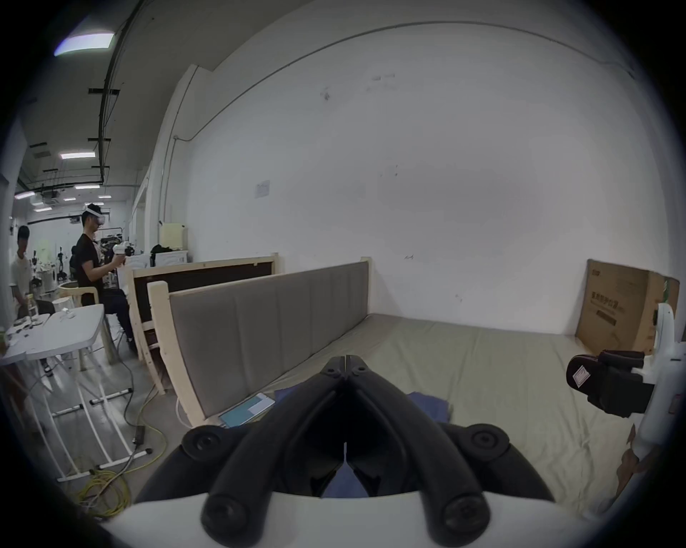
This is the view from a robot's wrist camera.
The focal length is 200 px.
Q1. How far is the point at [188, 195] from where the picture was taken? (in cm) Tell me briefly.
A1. Somewhere near 281.6 cm.

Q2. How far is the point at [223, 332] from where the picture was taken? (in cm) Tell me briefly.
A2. Somewhere near 44.9 cm.

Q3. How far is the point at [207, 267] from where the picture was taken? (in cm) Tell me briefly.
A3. Somewhere near 114.6 cm.

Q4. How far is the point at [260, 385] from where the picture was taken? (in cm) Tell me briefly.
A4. Somewhere near 55.8 cm.

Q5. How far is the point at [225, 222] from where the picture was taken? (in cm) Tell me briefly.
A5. Somewhere near 215.7 cm.

